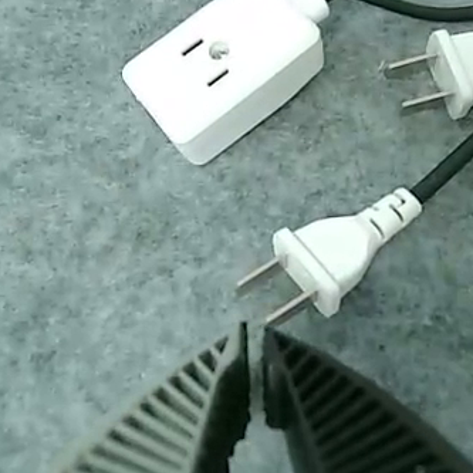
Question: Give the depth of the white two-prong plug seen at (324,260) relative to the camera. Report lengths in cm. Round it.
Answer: 14

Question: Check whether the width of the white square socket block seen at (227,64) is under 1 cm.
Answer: No

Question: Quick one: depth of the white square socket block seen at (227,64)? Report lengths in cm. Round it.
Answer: 15

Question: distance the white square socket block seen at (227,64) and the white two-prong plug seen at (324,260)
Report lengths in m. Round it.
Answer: 0.05

